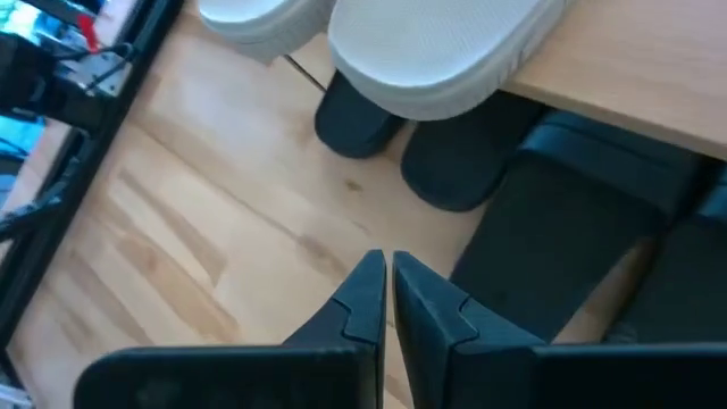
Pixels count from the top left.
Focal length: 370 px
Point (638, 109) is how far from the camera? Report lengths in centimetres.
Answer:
~13.7 centimetres
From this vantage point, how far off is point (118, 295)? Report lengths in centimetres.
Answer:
~45.4 centimetres
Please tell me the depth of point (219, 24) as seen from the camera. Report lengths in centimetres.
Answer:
~18.5 centimetres
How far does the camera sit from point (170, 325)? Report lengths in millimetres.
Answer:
~402 millimetres
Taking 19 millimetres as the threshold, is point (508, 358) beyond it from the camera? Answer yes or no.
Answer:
yes
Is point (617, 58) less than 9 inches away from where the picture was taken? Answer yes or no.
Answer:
yes
